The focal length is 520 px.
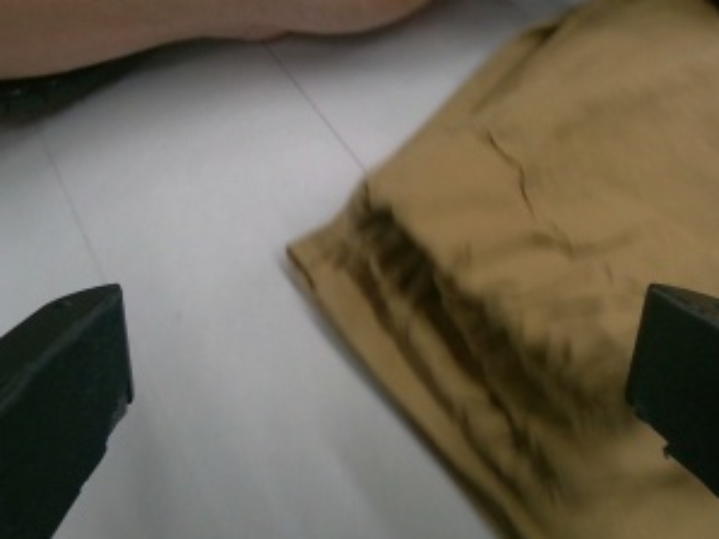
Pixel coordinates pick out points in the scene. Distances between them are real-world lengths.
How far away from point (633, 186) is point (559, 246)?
0.040 meters

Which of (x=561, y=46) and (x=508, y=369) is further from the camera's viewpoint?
(x=561, y=46)

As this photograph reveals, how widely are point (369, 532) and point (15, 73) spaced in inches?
6.95

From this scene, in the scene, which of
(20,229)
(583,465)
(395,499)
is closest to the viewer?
(583,465)

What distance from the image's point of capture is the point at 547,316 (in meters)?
0.111

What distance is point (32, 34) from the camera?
15.2 centimetres

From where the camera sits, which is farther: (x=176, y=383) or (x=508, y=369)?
(x=176, y=383)

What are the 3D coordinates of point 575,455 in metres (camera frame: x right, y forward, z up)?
(0.046, 0.114, -0.040)

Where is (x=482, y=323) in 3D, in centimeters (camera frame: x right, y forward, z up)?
(2.9, 12.5, -1.3)

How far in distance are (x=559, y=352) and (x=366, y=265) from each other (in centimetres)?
5.4

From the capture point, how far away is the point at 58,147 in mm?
186

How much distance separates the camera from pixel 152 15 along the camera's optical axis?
165 millimetres

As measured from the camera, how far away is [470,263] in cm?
11.8

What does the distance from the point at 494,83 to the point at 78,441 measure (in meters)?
0.169

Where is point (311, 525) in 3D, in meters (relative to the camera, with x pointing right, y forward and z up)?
(-0.012, 0.132, -0.065)

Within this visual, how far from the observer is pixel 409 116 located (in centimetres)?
18.8

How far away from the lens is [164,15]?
0.546ft

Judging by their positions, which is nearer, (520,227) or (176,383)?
(520,227)

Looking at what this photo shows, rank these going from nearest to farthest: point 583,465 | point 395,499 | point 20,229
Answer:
point 583,465 → point 395,499 → point 20,229

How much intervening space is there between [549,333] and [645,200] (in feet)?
0.207

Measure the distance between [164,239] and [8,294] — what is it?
0.053m

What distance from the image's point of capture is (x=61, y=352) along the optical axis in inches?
2.70

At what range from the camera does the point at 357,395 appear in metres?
0.145
